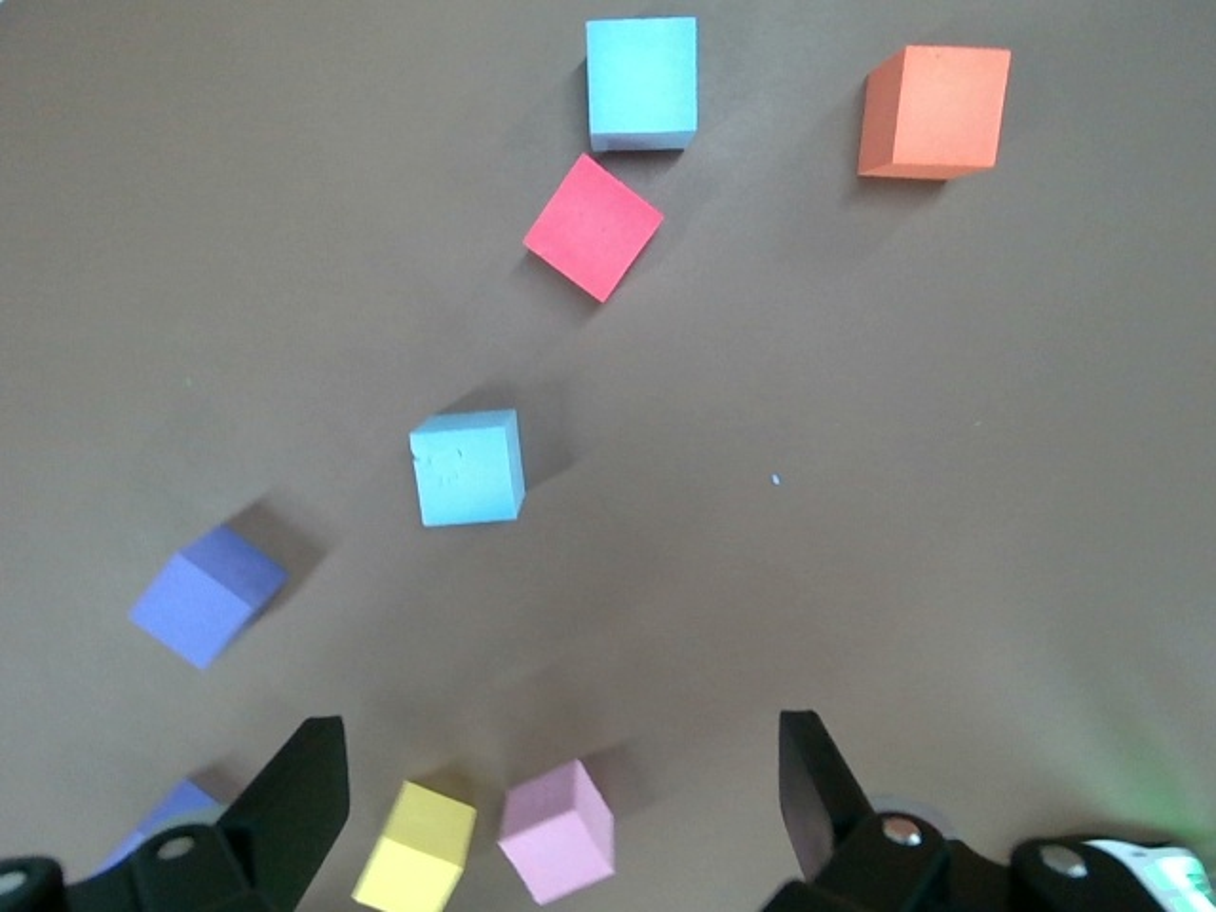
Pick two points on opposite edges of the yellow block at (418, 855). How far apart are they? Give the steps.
Physical size ≈ 6.3 cm
Edge pixels: (380, 838), (459, 875)
Apparent size = √((459 - 380)² + (875 - 838)²) = 87 px
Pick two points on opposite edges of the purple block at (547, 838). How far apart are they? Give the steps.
Physical size ≈ 8.1 cm
Edge pixels: (508, 858), (607, 809)
Apparent size = √((607 - 508)² + (858 - 809)²) = 110 px
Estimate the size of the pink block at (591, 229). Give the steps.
Physical size ≈ 6.1 cm
Edge pixels: (560, 272), (624, 185)
Apparent size = √((624 - 560)² + (272 - 185)²) = 108 px
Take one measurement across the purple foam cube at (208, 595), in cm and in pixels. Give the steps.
Physical size ≈ 6.2 cm
Edge pixels: (168, 564), (246, 625)
Apparent size = √((246 - 168)² + (625 - 564)²) = 99 px
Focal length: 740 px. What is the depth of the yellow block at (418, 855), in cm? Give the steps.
Distance = focal length · physical size / apparent size = 740 · 6.3 / 87 = 53.6 cm
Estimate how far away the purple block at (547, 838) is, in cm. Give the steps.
Distance = focal length · physical size / apparent size = 740 · 8.1 / 110 = 54.5 cm
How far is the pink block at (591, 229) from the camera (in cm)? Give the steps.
Distance = focal length · physical size / apparent size = 740 · 6.1 / 108 = 41.8 cm
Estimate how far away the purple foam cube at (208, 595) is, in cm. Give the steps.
Distance = focal length · physical size / apparent size = 740 · 6.2 / 99 = 46.3 cm
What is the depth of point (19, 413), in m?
0.505
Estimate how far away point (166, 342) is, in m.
0.494
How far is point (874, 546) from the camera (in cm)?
53.4
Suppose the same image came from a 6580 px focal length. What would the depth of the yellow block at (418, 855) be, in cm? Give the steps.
Distance = focal length · physical size / apparent size = 6580 · 6.3 / 87 = 476.5 cm
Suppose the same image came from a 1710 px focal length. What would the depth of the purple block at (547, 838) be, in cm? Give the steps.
Distance = focal length · physical size / apparent size = 1710 · 8.1 / 110 = 125.9 cm
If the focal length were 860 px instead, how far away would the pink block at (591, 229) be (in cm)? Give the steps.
Distance = focal length · physical size / apparent size = 860 · 6.1 / 108 = 48.6 cm
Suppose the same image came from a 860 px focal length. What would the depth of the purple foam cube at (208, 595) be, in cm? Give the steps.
Distance = focal length · physical size / apparent size = 860 · 6.2 / 99 = 53.9 cm
